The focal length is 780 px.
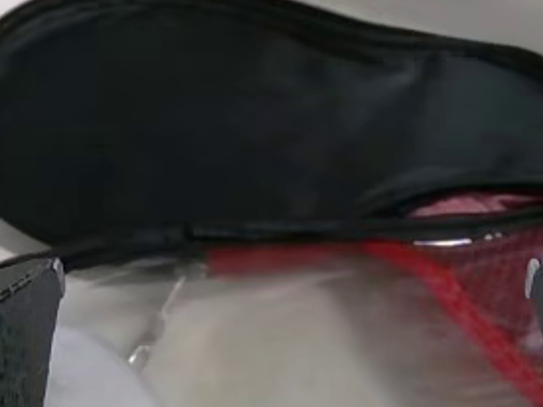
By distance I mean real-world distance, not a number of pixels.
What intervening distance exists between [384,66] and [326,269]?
0.121 m

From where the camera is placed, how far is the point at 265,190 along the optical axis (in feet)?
0.947

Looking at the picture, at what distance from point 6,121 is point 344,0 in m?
0.189

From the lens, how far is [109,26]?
356mm

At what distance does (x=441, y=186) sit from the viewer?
0.297m

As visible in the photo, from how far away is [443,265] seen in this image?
272mm

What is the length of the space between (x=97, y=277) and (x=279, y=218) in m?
0.067

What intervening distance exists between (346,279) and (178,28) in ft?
0.511

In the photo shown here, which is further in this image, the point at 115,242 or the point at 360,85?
the point at 360,85

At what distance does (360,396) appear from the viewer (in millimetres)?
242

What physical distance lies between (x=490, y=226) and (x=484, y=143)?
0.048 m

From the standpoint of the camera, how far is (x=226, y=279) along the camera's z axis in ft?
0.874

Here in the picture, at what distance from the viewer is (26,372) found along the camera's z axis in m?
0.085

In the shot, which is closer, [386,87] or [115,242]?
[115,242]

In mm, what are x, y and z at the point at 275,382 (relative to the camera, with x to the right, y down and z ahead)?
(1, 56, 241)

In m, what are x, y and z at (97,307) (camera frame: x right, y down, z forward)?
(-0.057, 0.034, 0.251)

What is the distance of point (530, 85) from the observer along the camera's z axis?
1.168 ft

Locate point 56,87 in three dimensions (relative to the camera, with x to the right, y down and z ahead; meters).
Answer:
(-0.090, -0.048, 0.321)

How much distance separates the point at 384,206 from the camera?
289 millimetres

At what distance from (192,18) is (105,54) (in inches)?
1.92
